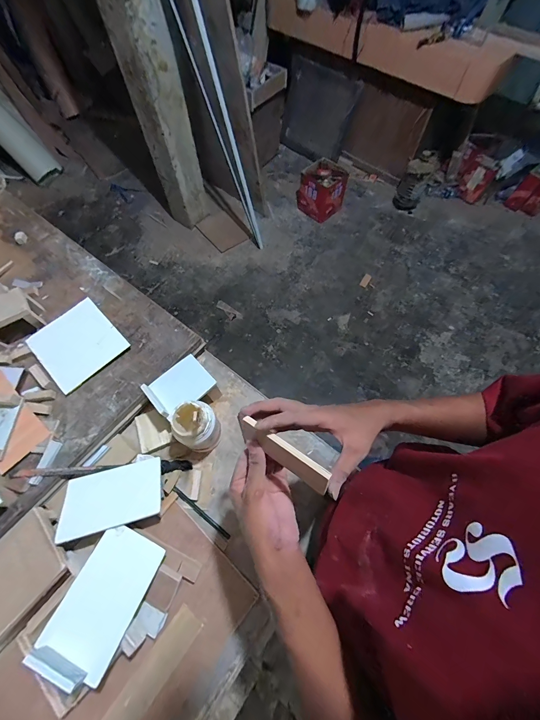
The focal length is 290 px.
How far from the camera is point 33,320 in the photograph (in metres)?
0.622

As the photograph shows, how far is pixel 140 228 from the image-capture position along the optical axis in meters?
1.966

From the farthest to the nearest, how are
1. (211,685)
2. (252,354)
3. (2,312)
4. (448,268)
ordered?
1. (448,268)
2. (252,354)
3. (2,312)
4. (211,685)

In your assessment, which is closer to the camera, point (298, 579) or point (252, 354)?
point (298, 579)

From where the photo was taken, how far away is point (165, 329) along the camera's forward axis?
0.656 metres

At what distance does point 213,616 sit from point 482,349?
70.85 inches

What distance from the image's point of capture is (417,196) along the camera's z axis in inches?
80.19

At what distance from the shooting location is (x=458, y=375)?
1559mm

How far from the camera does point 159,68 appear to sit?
4.341 ft

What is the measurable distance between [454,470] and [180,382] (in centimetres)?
48.6

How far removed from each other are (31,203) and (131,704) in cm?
275.6

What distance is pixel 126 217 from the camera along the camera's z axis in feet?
6.487

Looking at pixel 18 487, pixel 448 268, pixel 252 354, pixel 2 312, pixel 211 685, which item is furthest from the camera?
pixel 448 268

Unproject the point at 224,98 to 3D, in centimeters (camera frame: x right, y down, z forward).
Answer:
(-21.4, -123.2, 136.2)

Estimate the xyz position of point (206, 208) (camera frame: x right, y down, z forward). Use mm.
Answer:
(-412, -989, 1880)

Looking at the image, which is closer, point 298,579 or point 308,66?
point 298,579

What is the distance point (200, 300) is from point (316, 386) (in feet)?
2.915

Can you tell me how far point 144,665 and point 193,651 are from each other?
7.0 cm

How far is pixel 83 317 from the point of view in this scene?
0.643 m

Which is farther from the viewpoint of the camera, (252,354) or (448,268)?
(448,268)

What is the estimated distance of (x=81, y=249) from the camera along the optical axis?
0.769 metres

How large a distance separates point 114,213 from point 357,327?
1.839 m

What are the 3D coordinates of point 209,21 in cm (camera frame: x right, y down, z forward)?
(-23.7, -131.7, 112.3)
